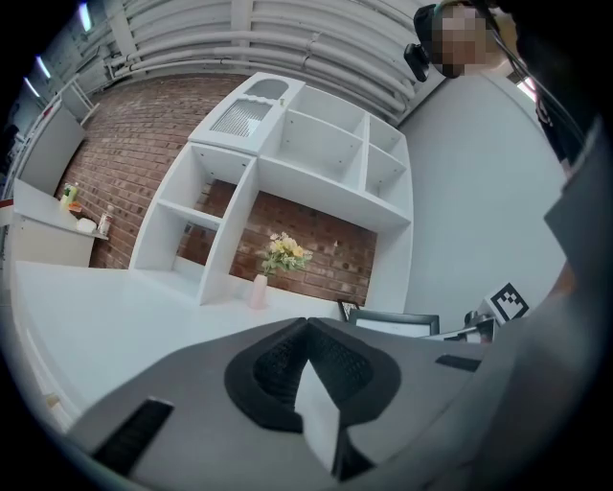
From where this photo was taken, how far away is the surface at <193, 296>? A rough figure will do. Answer in a sentence. -> Seen from the camera, the surface at <193, 296> lies at a depth of 35 centimeters.
The surface at <237, 233> further away than the surface at <345, 263>? -> No
Give me the range from the camera to the surface at <271, 232>. A rough figure will do. Answer in a sentence. -> Measured from the camera, the surface at <271, 232> is 71 centimeters away.
